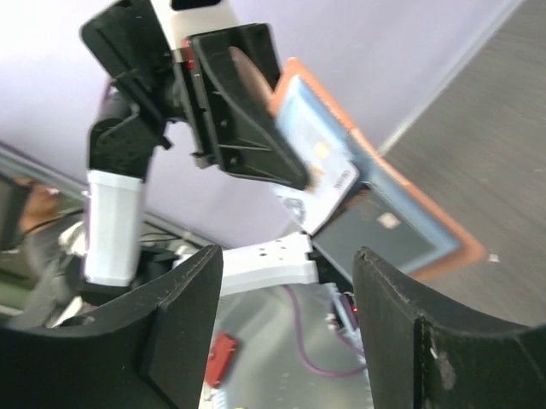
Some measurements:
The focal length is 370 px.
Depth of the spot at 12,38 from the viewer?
57.7 cm.
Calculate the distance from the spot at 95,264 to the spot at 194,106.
27.5 cm.
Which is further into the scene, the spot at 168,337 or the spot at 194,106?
The spot at 194,106.
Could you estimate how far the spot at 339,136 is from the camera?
19.8 cm.
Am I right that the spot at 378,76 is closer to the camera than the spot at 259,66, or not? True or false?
False.
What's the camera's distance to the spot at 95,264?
44.6 cm.
